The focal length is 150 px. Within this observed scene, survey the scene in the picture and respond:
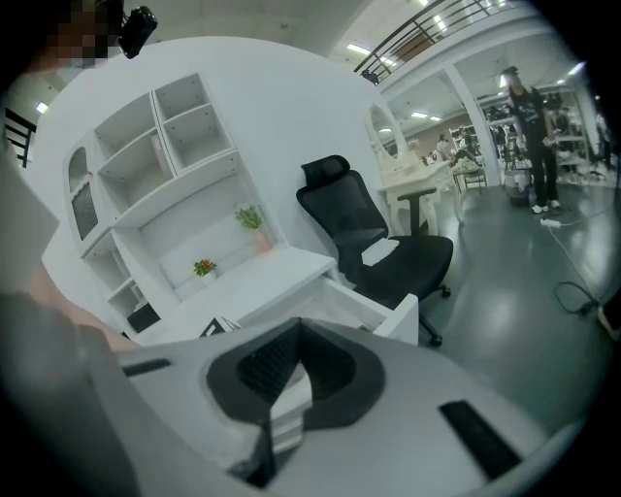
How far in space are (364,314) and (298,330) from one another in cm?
21.5

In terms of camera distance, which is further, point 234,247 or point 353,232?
point 234,247

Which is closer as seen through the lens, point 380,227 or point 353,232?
point 353,232

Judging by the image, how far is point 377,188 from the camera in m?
1.236

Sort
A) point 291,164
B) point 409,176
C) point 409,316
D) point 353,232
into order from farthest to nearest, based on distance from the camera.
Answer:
1. point 409,176
2. point 291,164
3. point 353,232
4. point 409,316

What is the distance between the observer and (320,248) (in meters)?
1.030

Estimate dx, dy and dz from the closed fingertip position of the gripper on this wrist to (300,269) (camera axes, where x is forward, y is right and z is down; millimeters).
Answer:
(290, -8, 5)

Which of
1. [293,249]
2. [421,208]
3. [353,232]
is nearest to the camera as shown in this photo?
[353,232]

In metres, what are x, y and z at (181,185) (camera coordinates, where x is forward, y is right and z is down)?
(0.529, -0.573, -0.289)

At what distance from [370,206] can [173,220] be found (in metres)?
1.243

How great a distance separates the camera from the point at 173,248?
65.4cm

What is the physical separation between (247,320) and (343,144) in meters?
1.345

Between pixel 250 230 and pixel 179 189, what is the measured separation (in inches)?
16.36

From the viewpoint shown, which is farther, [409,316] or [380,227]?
[380,227]

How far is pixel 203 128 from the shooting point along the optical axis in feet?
1.916

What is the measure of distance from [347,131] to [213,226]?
51.16 inches

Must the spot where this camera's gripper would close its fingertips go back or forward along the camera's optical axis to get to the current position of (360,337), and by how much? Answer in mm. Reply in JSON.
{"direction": "back", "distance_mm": 32}

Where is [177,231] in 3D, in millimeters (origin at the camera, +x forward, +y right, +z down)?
(657, -712, -93)

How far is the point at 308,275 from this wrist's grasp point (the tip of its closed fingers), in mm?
240

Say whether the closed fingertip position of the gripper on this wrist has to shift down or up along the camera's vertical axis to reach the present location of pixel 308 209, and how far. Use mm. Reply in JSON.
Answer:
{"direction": "up", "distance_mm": 283}

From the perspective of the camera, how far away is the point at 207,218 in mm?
723

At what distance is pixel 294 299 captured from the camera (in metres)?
0.420

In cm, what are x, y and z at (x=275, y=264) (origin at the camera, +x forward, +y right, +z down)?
(53.6, -11.4, 6.1)

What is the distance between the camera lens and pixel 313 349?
8.6 centimetres

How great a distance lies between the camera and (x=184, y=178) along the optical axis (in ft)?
1.611

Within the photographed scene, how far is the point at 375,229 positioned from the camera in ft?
1.506

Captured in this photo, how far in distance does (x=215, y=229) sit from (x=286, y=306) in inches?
24.61
